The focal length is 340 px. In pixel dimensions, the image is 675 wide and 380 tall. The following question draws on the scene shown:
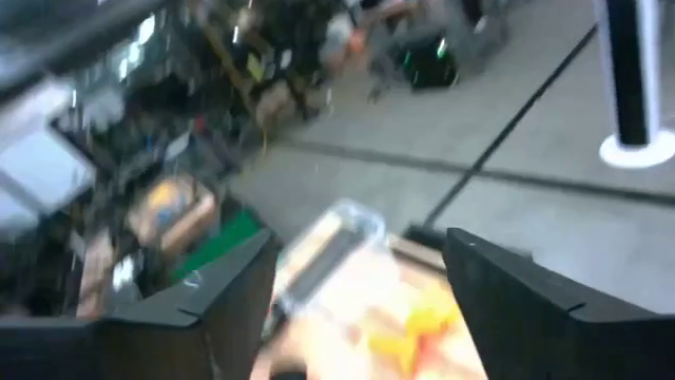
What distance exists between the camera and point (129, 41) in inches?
143.45

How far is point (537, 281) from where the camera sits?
70mm

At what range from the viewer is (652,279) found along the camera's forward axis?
1263mm

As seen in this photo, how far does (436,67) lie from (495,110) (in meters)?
0.922

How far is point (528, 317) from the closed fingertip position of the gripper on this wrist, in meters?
0.050

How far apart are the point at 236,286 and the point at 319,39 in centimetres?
495.2

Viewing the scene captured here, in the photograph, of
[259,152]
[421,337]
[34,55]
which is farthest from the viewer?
[259,152]

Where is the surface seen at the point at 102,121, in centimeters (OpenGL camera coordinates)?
(-251.8, 70.9, -368.0)

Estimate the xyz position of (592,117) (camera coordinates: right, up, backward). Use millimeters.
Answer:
(1552, 423, -2060)

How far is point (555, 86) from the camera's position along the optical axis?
8.162 feet

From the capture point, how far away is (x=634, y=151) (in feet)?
5.582

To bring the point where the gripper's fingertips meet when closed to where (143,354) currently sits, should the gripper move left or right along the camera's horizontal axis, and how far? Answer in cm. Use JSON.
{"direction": "left", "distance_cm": 3.5}

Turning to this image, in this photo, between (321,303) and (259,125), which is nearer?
(321,303)

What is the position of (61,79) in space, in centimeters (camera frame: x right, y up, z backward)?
(-278.6, 109.5, -345.4)

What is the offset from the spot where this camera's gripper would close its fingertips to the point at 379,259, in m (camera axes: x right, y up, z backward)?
(0.078, -0.127, -0.595)

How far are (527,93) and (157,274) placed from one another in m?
2.819

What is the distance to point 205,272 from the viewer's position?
74 millimetres

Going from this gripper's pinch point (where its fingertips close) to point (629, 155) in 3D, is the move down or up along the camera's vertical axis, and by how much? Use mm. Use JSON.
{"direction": "up", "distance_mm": 178}

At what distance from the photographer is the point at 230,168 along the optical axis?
4.413m

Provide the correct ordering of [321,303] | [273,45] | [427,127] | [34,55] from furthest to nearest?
[273,45] > [34,55] > [427,127] > [321,303]

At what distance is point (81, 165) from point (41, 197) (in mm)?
459

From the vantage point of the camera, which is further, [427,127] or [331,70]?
[331,70]

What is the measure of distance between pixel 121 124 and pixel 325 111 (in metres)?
2.438

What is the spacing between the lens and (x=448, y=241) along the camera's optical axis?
0.343ft

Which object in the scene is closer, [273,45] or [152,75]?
[152,75]

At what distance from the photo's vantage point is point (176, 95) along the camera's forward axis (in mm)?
3988

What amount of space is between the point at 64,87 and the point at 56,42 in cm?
42.1
